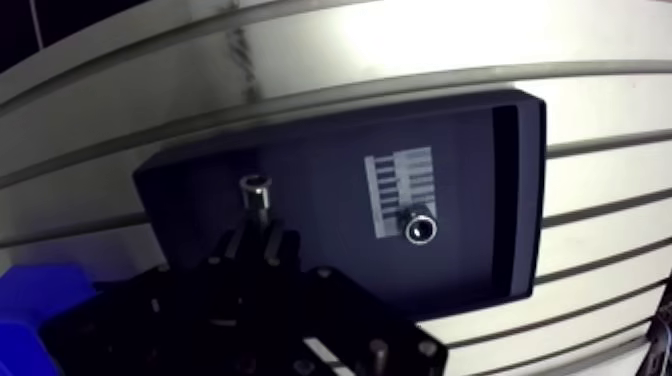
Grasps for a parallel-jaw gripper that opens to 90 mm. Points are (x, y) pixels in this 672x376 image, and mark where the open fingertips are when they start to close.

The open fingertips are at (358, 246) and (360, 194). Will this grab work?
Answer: No

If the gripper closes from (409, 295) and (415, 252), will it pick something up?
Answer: No

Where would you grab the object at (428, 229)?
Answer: [[384, 233], [450, 208]]

